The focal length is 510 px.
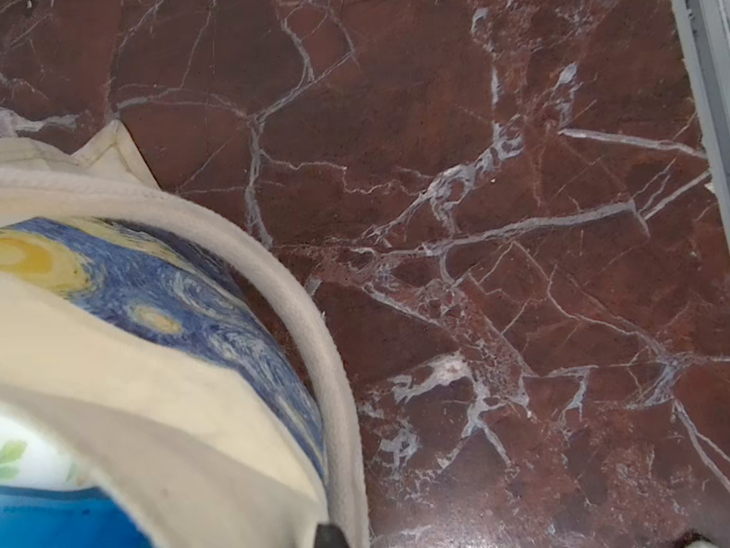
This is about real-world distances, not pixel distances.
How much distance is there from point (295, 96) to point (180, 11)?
0.097m

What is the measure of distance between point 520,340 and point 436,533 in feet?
0.433

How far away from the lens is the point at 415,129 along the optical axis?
338 mm

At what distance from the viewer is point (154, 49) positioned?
12.92 inches

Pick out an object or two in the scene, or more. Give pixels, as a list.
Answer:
- cream rim fabric (203, 428)

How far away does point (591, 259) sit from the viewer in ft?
1.137

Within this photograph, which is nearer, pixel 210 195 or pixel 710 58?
pixel 210 195

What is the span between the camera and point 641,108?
0.340m

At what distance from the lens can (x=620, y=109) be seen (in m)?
0.340

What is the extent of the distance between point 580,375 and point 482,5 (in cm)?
22.6

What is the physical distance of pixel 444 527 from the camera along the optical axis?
1.172ft

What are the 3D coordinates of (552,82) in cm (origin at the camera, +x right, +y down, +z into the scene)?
(11.4, -11.2, 33.8)

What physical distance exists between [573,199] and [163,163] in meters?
0.268

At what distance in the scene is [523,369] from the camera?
0.351 m

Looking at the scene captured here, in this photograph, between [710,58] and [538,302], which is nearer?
[538,302]

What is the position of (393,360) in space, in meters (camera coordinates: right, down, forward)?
(0.016, 0.053, 0.348)

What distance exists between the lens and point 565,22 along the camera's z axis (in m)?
0.335
